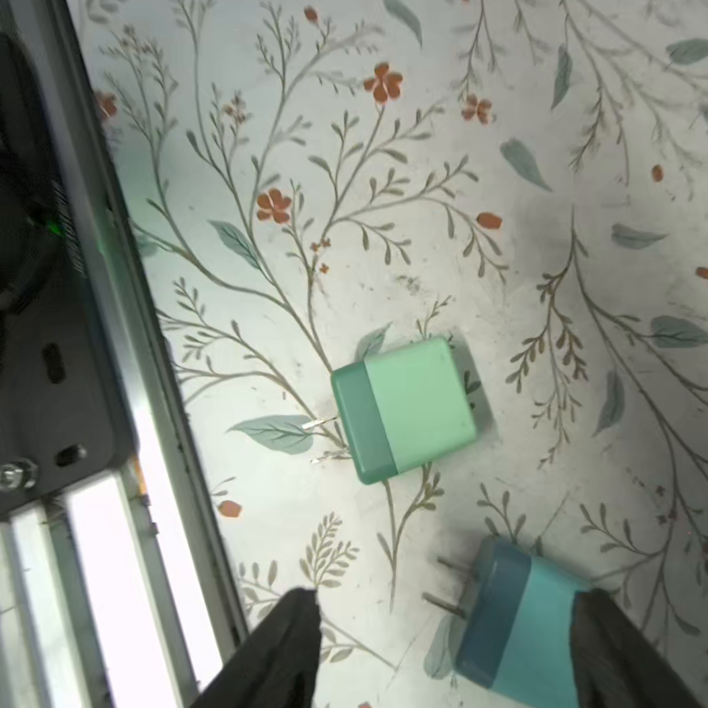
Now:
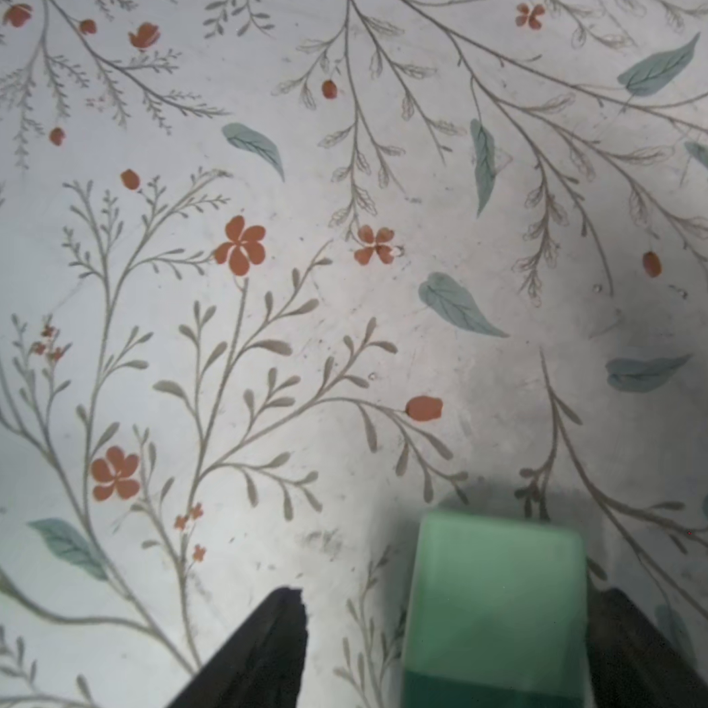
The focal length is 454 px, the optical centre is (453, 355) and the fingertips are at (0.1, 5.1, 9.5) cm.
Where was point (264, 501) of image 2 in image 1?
[373, 249]
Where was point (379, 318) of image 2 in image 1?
[470, 157]
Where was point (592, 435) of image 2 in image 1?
[593, 265]
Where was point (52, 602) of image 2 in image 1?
[220, 272]
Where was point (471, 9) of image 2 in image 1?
out of view
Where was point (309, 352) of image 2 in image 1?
[419, 166]
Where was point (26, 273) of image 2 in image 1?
[225, 57]
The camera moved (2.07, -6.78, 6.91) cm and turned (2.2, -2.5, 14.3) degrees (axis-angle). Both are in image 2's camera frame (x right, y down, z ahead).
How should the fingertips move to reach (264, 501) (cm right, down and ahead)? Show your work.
In image 1: (373, 249)
Lens distortion: small, but non-square pixels can throw off triangulation
Estimated depth ≈ 13.5 cm
Right of the camera ≈ -5.6 cm
Down from the camera ≈ 4.1 cm
Offset = (right, down, depth) − fingertips = (-5.6, 4.1, 13.5) − (0.1, 5.1, 9.5) = (-5.7, -1.0, 4.0) cm
Between the fingers? no
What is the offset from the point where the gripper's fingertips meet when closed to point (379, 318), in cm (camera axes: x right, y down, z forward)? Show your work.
In image 1: (470, 157)
Lens distortion: small, but non-square pixels can throw off triangulation
Estimated depth ≈ 14.7 cm
Right of the camera = (x − centre x) × depth / focal length = (379 − 453) × 14.7 / 454 = -2.4 cm
Down from the camera = (y − centre y) × depth / focal length = (318 − 355) × 14.7 / 454 = -1.2 cm
Offset = (right, down, depth) − fingertips = (-2.4, -1.2, 14.7) − (0.1, 5.1, 9.5) = (-2.5, -6.3, 5.2) cm
Between the fingers? no
